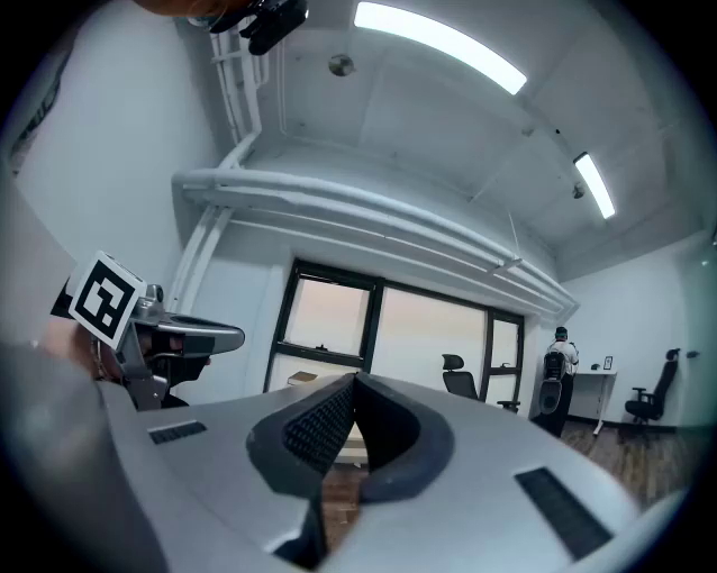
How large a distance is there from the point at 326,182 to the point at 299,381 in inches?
50.65

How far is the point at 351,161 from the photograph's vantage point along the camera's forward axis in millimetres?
1625

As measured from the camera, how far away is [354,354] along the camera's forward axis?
1.582m

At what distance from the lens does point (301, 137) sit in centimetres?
158.1

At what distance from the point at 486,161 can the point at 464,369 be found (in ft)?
8.106

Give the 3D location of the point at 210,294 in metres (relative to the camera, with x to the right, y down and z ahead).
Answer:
(-1.241, 0.065, 1.162)

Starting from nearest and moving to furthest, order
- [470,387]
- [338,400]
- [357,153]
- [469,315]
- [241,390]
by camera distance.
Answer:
[338,400] < [241,390] < [470,387] < [357,153] < [469,315]

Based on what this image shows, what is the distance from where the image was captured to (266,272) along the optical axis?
4.253 ft

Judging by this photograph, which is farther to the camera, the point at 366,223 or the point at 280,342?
the point at 280,342

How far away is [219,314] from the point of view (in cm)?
114.9

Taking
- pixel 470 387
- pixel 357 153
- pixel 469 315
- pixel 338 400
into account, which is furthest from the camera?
pixel 469 315

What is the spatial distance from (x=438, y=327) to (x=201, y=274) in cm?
232.6

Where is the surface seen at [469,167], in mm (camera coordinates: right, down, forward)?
(1310, -1416, 1575)

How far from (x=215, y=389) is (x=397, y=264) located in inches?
75.45

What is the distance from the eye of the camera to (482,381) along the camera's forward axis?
5.634 feet

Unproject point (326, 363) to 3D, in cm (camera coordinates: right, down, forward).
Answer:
(-29.9, 71.7, 148.5)

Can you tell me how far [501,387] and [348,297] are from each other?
253.1 cm

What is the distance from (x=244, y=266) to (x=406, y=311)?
1617mm

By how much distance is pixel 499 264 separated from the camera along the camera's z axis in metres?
1.369

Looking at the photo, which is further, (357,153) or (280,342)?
(357,153)

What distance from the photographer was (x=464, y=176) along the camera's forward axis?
170.5 cm

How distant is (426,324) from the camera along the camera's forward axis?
178.7cm
